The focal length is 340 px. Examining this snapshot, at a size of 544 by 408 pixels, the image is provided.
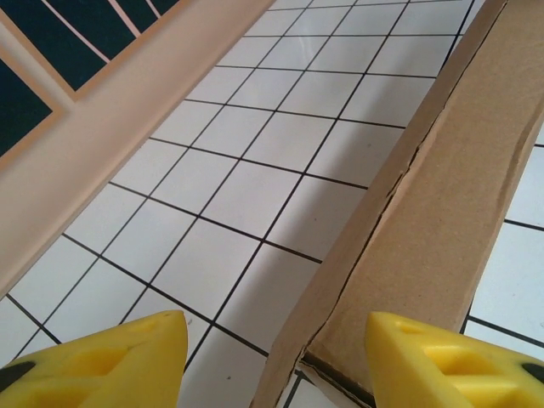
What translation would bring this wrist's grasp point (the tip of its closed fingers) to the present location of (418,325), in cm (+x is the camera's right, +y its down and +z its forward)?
(3.5, -0.5, -1.2)

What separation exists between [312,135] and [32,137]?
0.383m

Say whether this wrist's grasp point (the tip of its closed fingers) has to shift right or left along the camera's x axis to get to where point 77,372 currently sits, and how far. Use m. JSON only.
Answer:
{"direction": "left", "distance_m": 0.040}

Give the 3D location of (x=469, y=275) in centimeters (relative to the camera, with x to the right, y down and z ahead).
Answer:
(8.1, 2.9, 13.6)

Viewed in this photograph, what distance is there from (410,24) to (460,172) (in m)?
0.474

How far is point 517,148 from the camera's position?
16.2 centimetres

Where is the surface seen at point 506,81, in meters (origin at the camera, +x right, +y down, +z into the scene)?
(0.133, -0.070, 0.187)

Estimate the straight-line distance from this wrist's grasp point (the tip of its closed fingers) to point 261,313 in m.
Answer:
0.238

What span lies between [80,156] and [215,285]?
32.6 cm

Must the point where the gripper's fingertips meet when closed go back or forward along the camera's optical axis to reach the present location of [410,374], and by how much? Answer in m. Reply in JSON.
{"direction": "back", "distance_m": 0.027}

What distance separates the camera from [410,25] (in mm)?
527

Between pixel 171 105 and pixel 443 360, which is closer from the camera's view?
pixel 443 360

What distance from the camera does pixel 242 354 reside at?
30.3 centimetres

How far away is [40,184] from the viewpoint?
0.479 meters

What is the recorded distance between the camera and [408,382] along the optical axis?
0.067 m

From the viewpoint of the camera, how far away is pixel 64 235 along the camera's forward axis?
47.9cm

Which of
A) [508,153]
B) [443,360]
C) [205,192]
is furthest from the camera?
[205,192]

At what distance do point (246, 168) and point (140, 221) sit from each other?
0.520 feet

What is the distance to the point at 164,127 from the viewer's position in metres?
0.567

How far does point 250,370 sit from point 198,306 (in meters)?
0.087

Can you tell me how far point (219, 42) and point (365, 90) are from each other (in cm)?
36.2

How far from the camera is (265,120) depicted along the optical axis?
0.495 m

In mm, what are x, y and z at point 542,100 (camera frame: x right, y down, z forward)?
(141, -55, 173)

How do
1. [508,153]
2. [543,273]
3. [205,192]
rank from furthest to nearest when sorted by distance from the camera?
[205,192] > [543,273] > [508,153]

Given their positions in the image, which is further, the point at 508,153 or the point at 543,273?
the point at 543,273

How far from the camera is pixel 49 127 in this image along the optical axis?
1.549 feet
